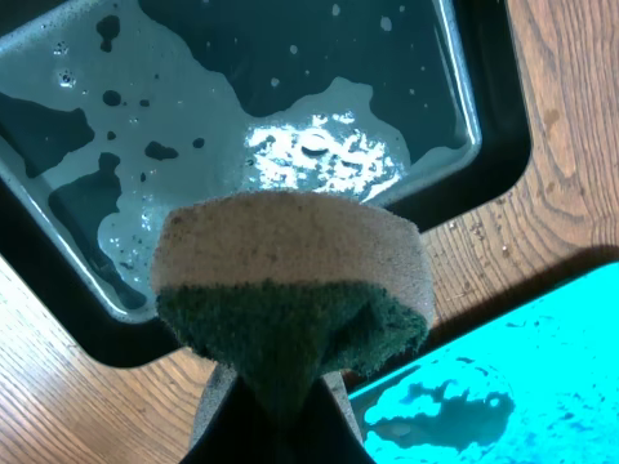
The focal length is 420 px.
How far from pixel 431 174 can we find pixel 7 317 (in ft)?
0.92

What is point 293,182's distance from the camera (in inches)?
9.81

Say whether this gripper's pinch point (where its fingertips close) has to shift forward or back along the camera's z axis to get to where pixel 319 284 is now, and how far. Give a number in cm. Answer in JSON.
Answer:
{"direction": "back", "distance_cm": 2.2}

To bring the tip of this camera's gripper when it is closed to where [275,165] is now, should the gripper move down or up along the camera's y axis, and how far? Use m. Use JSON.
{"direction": "up", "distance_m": 0.072}

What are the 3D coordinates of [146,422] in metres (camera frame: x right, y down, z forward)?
(-0.123, 0.144, 0.305)

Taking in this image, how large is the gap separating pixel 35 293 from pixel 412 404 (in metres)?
0.29

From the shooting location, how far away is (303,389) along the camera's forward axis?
0.07 meters

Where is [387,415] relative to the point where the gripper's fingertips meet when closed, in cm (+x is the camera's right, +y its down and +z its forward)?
(7.2, 11.7, 25.4)

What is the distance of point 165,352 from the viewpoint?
0.23 m

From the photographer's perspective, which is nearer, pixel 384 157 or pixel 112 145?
pixel 112 145

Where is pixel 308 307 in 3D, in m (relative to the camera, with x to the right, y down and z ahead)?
(0.000, 0.013, 0.072)

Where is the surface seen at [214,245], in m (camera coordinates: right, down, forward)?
(-0.017, 0.002, 0.075)

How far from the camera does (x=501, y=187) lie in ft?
0.79

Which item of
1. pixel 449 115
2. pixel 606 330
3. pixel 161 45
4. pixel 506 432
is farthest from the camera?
pixel 506 432

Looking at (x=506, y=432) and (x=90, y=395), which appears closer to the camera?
(x=90, y=395)

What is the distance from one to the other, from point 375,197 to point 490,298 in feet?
0.43

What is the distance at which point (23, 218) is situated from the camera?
217mm

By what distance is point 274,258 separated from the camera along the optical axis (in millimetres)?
73

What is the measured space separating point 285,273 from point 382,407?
31.0cm

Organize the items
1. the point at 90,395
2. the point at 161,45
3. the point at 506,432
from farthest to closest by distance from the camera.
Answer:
the point at 506,432, the point at 90,395, the point at 161,45

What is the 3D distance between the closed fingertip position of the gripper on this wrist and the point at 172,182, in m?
0.17

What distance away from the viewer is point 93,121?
0.21 metres

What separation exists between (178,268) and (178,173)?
16.8cm

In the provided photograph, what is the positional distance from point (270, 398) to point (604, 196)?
12.71 inches

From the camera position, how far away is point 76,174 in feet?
0.72

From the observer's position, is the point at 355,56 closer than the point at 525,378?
Yes

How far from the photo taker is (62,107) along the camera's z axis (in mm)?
205
